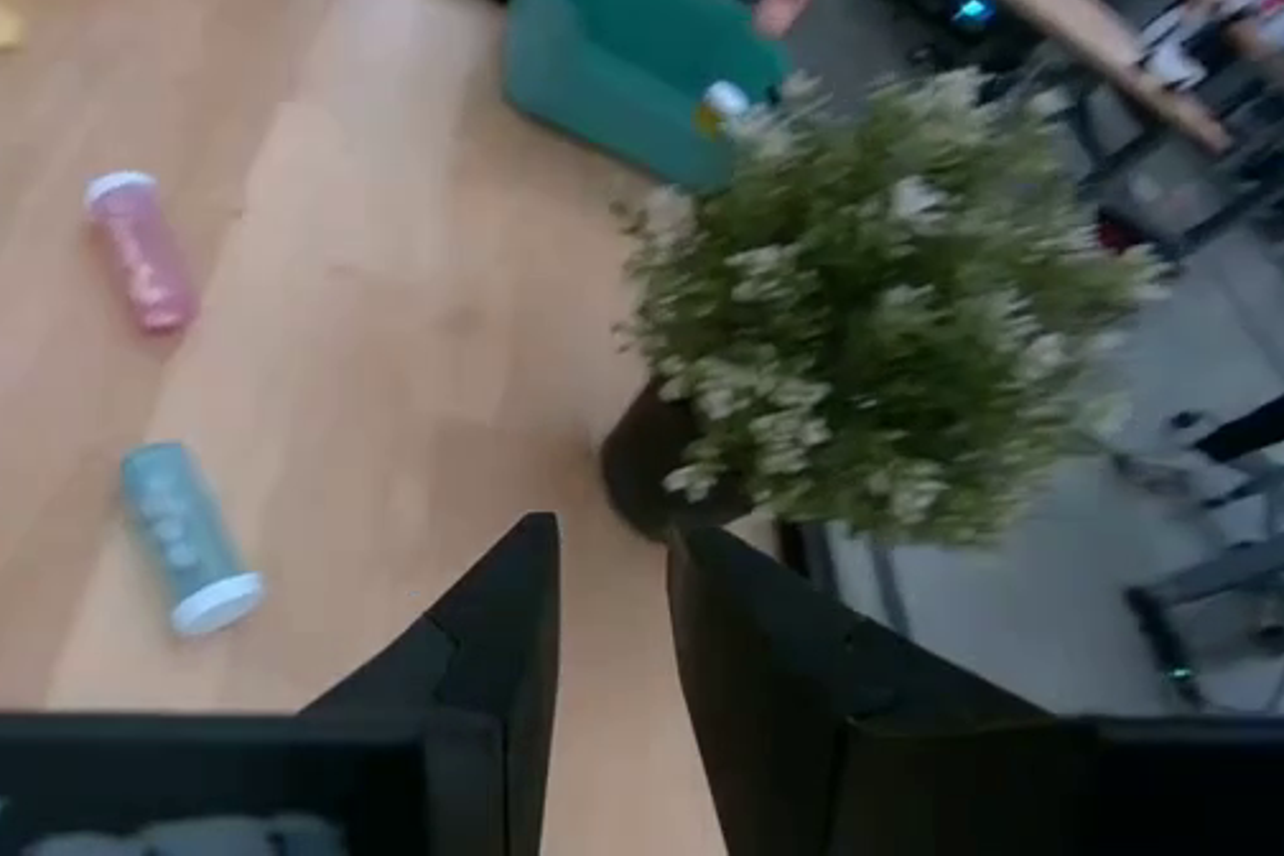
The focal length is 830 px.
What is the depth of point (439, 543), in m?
0.33
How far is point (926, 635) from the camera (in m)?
1.79
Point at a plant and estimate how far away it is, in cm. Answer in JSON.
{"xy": [887, 294], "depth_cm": 24.7}
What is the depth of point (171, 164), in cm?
37.0
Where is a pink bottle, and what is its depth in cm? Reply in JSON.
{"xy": [123, 194], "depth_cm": 32.0}
